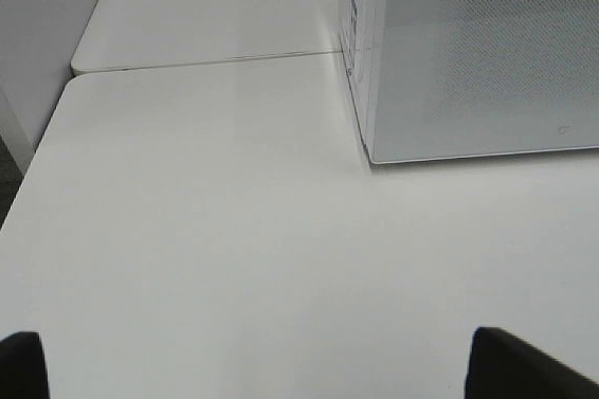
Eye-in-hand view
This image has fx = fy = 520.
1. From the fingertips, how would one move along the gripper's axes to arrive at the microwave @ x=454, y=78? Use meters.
right by 0.168, up by 0.035, forward by 0.350
